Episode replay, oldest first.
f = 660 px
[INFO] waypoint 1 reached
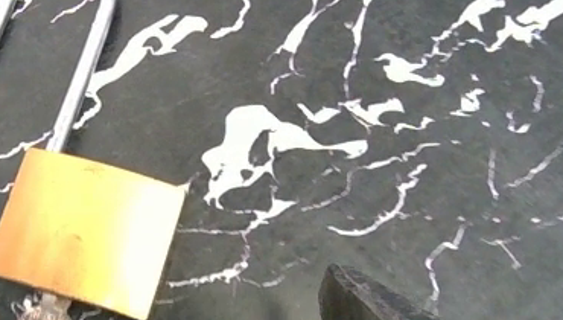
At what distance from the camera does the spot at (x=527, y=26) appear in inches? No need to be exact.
10 inches
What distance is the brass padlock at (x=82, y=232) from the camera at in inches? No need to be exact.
8 inches
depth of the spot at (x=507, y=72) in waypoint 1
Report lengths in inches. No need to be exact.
10 inches
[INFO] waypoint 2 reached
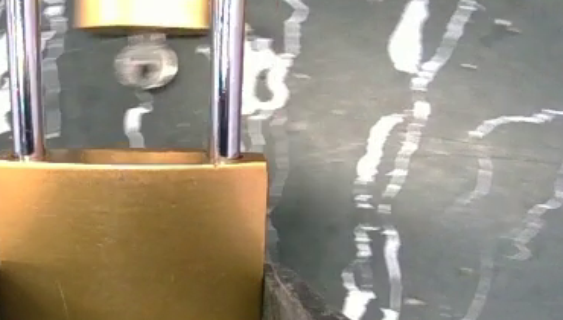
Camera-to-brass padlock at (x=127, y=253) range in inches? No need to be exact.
5 inches
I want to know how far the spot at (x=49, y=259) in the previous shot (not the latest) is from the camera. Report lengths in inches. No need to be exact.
8 inches
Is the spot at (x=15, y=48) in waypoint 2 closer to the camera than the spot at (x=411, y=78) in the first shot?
Yes
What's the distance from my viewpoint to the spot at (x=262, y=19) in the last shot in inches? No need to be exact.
10 inches
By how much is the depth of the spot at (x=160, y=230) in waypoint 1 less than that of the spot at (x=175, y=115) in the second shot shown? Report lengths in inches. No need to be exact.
2 inches
